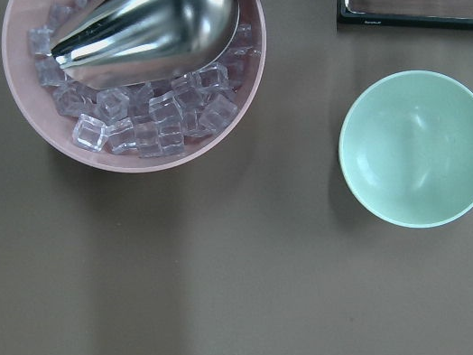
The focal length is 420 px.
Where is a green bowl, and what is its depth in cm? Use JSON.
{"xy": [419, 139], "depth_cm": 39.7}
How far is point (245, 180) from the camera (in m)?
0.406
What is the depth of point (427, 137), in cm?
39.5
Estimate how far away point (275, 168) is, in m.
0.406
